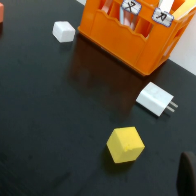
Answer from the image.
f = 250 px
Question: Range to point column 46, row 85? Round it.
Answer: Point column 46, row 85 sits about 42 centimeters away.

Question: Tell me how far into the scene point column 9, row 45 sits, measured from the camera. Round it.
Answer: Point column 9, row 45 sits about 47 centimeters away.

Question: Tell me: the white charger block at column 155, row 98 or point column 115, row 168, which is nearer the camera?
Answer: Should be point column 115, row 168.

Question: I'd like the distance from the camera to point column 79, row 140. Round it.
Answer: Roughly 36 centimeters from the viewpoint.

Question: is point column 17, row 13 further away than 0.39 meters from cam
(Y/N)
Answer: Y.

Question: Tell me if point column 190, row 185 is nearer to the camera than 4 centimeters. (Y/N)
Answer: N.

